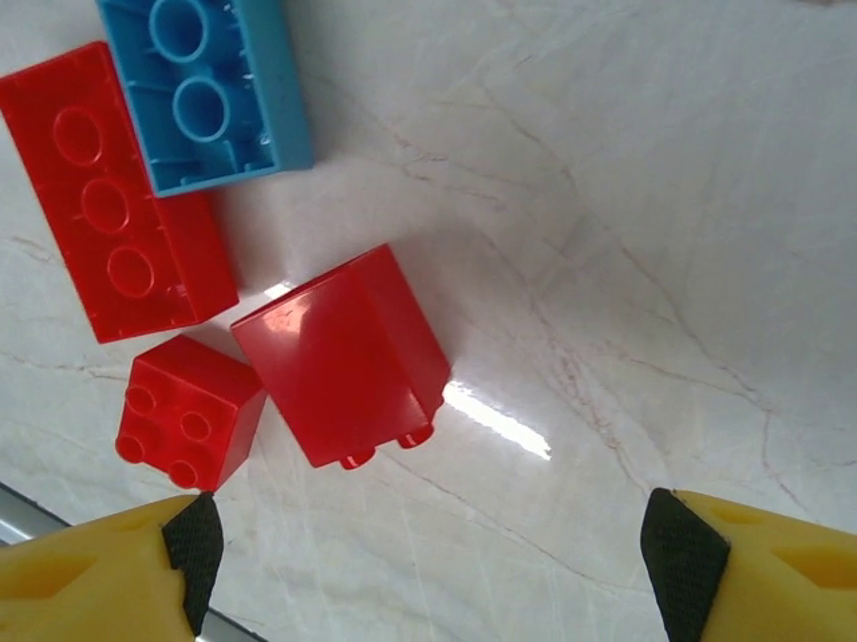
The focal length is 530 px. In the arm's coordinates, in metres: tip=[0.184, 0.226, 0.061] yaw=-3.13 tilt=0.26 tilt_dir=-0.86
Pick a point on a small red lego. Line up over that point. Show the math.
Small red lego: pixel (194, 400)
Spot straight below the gripper: (461, 401)
Offset right in the picture: about -0.068 m
Offset up in the picture: about 0.004 m
Picture right, in the arm's axes = (cos(yaw), sin(yaw)) = (cos(-3.13), sin(-3.13)) = (-1.000, -0.012)
Picture up, in the arm's axes = (-sin(yaw), cos(yaw)) = (0.012, -1.000)
Move = offset right * picture right + offset up * picture up = -0.068 * (-1.000, -0.012) + 0.004 * (0.012, -1.000) = (0.068, -0.003) m
New position = tip + move = (0.184, 0.226) + (0.068, -0.003) = (0.252, 0.223) m
Distance to move = sqrt(0.068^2 + (-0.003)^2) = 0.068 m
Lined up already (within 0.02 m)? 0.068 >= 0.02, so no
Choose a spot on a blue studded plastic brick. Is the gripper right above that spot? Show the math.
Blue studded plastic brick: pixel (204, 66)
Spot straight below the gripper: (461, 401)
Offset right in the picture: about -0.052 m
Offset up in the picture: about 0.083 m
Picture right, in the arm's axes = (cos(yaw), sin(yaw)) = (cos(-3.13), sin(-3.13)) = (-1.000, -0.012)
Picture up, in the arm's axes = (-sin(yaw), cos(yaw)) = (0.012, -1.000)
Move = offset right * picture right + offset up * picture up = -0.052 * (-1.000, -0.012) + 0.083 * (0.012, -1.000) = (0.053, -0.082) m
New position = tip + move = (0.184, 0.226) + (0.053, -0.082) = (0.237, 0.144) m
Distance to move = sqrt(0.053^2 + (-0.082)^2) = 0.098 m
Lined up (within 0.02 m)? 0.098 >= 0.02, so no
